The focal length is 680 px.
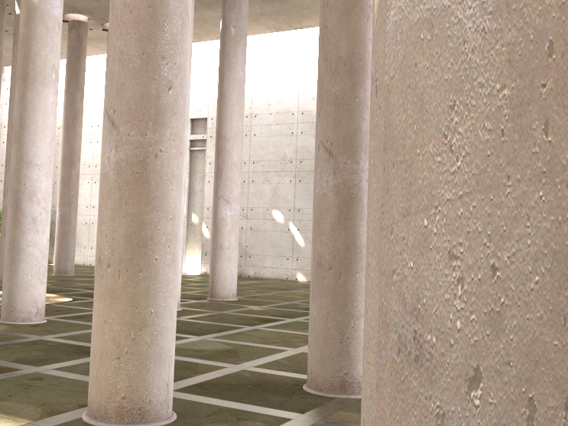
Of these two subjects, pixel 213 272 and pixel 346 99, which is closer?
pixel 346 99

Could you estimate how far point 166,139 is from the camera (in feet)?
20.6

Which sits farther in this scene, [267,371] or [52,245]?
[52,245]

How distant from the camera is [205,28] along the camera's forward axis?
2823 cm

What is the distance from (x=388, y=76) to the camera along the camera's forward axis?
1.81 metres

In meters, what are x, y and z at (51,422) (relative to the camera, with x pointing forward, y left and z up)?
(6.11, 2.11, -1.90)

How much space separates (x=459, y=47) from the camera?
163cm

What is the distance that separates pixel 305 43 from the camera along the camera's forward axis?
2960 cm

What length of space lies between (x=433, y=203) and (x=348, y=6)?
6727mm

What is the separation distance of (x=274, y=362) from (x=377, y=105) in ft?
26.8

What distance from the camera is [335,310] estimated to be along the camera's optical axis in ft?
25.6

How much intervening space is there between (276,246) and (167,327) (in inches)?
921

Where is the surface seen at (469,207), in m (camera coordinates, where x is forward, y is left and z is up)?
(1.60, -0.43, 0.01)

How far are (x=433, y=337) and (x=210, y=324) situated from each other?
40.1ft

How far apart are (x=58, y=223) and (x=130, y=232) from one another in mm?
21768

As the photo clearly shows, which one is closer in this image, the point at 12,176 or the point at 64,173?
the point at 12,176

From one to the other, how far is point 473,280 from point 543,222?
20cm

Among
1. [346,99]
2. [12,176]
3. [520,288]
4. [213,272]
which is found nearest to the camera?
[520,288]

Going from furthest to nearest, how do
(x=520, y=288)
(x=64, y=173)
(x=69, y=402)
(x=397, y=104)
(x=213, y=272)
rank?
(x=64, y=173), (x=213, y=272), (x=69, y=402), (x=397, y=104), (x=520, y=288)

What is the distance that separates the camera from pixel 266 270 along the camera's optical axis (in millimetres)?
29853

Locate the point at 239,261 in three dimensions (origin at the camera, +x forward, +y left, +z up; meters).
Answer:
(30.48, 2.00, -2.20)

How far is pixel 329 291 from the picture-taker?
308 inches

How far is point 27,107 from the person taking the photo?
12.5m
